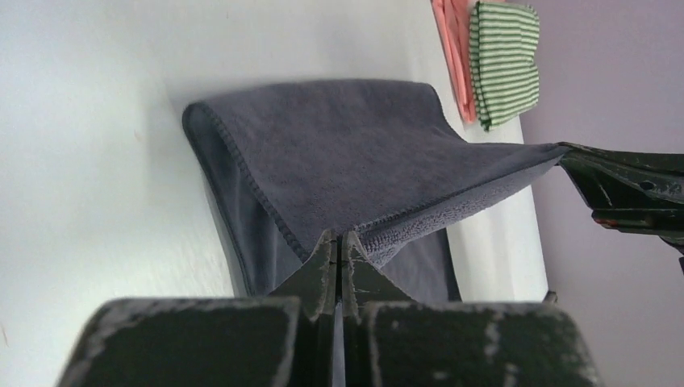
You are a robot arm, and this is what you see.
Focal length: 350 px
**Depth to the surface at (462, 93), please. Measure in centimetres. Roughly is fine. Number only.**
51

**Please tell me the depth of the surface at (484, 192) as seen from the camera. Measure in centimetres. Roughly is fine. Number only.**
24

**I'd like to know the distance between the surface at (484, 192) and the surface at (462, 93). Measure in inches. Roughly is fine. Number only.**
12

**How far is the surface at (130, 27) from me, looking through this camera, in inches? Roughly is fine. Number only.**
8

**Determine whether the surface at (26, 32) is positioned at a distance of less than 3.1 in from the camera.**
no

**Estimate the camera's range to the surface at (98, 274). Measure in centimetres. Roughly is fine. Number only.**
19

